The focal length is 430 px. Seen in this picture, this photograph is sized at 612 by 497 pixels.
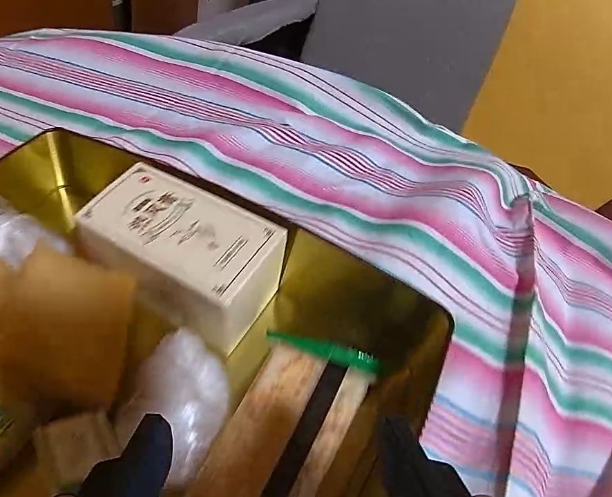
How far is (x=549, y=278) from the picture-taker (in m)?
0.299

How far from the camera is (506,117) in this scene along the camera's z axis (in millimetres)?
763

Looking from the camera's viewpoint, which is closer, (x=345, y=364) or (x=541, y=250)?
(x=345, y=364)

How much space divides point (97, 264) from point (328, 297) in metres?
0.124

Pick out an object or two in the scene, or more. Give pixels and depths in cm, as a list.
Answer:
- tray (54,165): 25.6 cm
- green-ended snack packet (303,427): 16.7 cm
- cream box (186,248): 19.0 cm

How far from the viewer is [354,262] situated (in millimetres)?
203

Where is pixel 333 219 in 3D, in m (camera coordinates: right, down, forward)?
(0.019, -0.020, 0.287)

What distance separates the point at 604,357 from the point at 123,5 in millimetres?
1196

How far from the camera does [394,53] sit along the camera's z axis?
0.802m

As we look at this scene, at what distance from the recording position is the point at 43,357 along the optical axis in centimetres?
14.2

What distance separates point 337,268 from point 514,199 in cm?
23.2

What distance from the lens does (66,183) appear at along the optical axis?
0.270 m

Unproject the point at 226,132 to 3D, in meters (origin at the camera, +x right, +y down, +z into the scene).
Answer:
(-0.063, -0.096, 0.336)

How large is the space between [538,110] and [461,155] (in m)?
0.507

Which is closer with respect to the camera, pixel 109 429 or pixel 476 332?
pixel 109 429

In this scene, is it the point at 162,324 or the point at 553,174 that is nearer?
the point at 162,324

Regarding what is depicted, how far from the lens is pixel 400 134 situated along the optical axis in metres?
0.390

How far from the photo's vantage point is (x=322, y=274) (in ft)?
0.709
